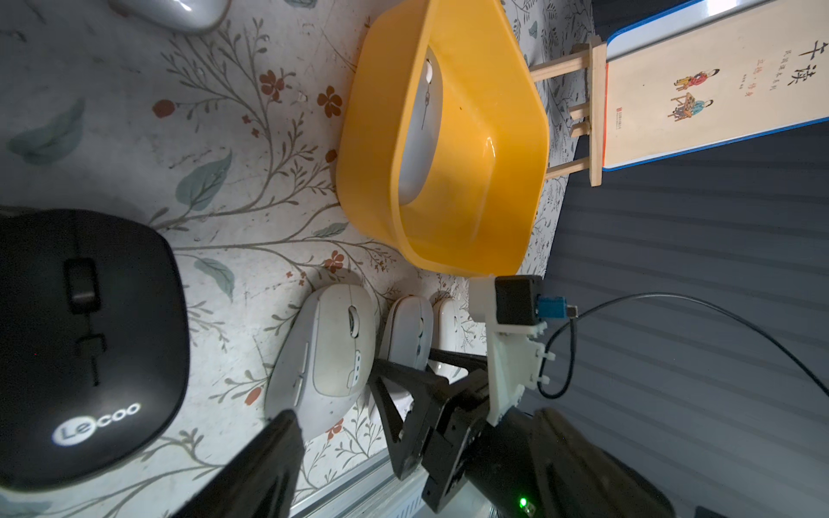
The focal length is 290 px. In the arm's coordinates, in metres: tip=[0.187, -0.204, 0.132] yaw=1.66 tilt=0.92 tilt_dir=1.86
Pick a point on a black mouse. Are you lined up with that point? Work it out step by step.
Black mouse: pixel (93, 310)
Where the gripper would land, going straight down: (249, 314)
Gap right in the image ≈ -0.055 m
Gap up in the image ≈ 0.033 m
Image right, in the arm's axes = (cos(yaw), sin(yaw)) = (cos(1.66), sin(1.66)) = (-0.089, 0.996)
Image up, in the arm's axes = (-sin(yaw), cos(yaw)) = (-0.996, -0.089)
Move = gap right · image right + gap up · image up = -0.055 · (-0.089, 0.996) + 0.033 · (-0.996, -0.089) = (-0.028, -0.058) m
New position = tip + move = (0.187, -0.204) + (-0.028, -0.058) = (0.159, -0.262) m
Distance to move = √((-0.028)² + (-0.058)²) = 0.064 m
Lined up (within 0.02 m)? 0.064 ≥ 0.02, so no
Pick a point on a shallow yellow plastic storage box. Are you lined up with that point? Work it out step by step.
Shallow yellow plastic storage box: pixel (462, 231)
Where the gripper would land, going straight down: (249, 314)
Gap right in the image ≈ 0.226 m
Gap up in the image ≈ 0.006 m
Image right, in the arm's axes = (cos(yaw), sin(yaw)) = (cos(1.66), sin(1.66)) = (-0.089, 0.996)
Image up, in the arm's axes = (-sin(yaw), cos(yaw)) = (-0.996, -0.089)
Move = gap right · image right + gap up · image up = 0.226 · (-0.089, 0.996) + 0.006 · (-0.996, -0.089) = (-0.026, 0.225) m
New position = tip + move = (0.187, -0.204) + (-0.026, 0.225) = (0.161, 0.021) m
Distance to move = √((-0.026)² + 0.225²) = 0.226 m
Lined up (within 0.02 m)? 0.226 ≥ 0.02, so no
